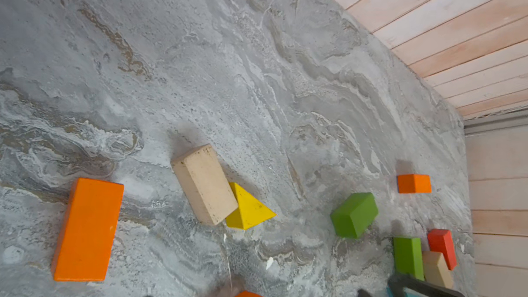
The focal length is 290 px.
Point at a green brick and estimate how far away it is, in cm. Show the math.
Location: (357, 213)
Edges: (336, 233), (373, 196)
Span in pixels = sqrt((373 - 336)**2 + (233 - 196)**2) = 52 px
Real span ~ 6.7 cm
Depth = focal length * real span / span in pixels = 290 * 6.7 / 52 = 37.4 cm
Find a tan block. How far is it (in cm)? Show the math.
Location: (197, 169)
Edges: (189, 150), (223, 220)
Span in pixels = sqrt((223 - 189)**2 + (220 - 150)**2) = 78 px
Real span ~ 6.1 cm
Depth = focal length * real span / span in pixels = 290 * 6.1 / 78 = 22.7 cm
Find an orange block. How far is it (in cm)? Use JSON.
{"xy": [87, 234], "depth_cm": 18.6}
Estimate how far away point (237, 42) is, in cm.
32.0
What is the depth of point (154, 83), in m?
0.256
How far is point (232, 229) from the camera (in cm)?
28.2
